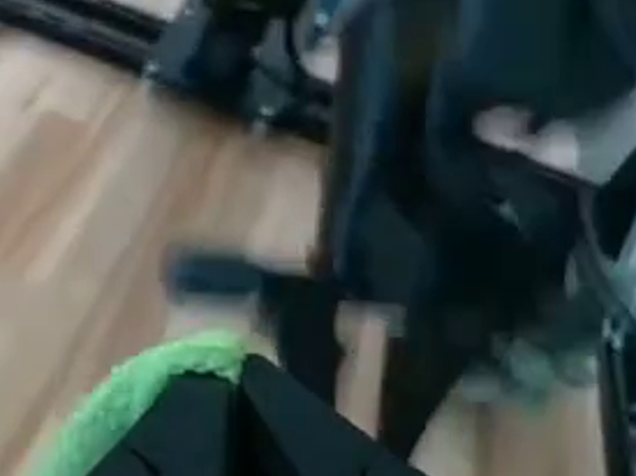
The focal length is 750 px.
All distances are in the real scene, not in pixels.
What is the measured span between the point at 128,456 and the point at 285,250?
1.695 ft

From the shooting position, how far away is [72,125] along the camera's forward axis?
59.6cm

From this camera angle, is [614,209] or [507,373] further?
[614,209]

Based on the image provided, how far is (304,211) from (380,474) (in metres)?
0.556

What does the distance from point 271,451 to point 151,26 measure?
2.249 feet

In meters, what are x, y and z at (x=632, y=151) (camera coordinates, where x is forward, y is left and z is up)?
(0.671, -0.251, 0.070)

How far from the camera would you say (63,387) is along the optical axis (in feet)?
1.442

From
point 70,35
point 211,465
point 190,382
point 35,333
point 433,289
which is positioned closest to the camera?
point 211,465

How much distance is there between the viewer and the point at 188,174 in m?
0.605

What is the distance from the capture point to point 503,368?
0.465 meters

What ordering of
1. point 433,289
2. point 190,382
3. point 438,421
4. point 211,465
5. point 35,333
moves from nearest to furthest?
point 211,465 < point 190,382 < point 433,289 < point 35,333 < point 438,421

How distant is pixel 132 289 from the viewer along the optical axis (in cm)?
50.9

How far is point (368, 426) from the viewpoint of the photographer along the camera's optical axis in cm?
50.4

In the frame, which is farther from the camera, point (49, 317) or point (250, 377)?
point (49, 317)

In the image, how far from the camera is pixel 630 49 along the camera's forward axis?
261 millimetres

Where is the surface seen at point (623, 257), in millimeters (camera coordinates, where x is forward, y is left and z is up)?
(660, -241, -17)

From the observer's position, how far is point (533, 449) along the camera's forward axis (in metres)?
0.542

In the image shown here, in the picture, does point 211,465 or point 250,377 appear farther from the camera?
point 250,377

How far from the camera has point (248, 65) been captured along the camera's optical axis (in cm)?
66.3

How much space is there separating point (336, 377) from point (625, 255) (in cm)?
44.1

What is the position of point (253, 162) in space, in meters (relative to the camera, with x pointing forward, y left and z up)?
(0.643, 0.057, 0.064)

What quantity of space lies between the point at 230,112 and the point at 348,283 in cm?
40.8

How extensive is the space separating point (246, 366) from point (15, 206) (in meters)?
0.469
